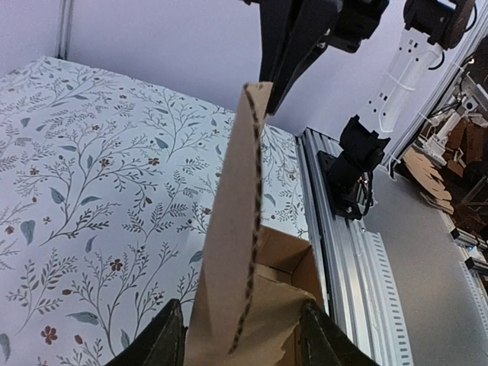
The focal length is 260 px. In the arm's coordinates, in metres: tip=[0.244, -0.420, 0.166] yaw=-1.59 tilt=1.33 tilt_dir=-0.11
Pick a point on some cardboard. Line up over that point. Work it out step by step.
Cardboard: at (273, 266)
Going straight down, the gripper lands at: (242, 313)
Gap right in the image ≈ 0.093 m
Gap up in the image ≈ 0.124 m
Image right, in the arm's axes = (cos(yaw), sin(yaw)) = (cos(-1.59), sin(-1.59)) = (-0.019, -1.000)
Image up, in the arm's axes = (-sin(yaw), cos(yaw)) = (1.000, -0.019)
Move = gap right × image right + gap up × image up = 0.093 × (-0.019, -1.000) + 0.124 × (1.000, -0.019) = (0.122, -0.095) m
Target = tip + move = (0.244, -0.420) + (0.122, -0.095) = (0.366, -0.515) m
Length of the move = √(0.122² + (-0.095)²) = 0.155 m
Lined up before the move (within 0.02 m)? 0.155 ≥ 0.02, so no
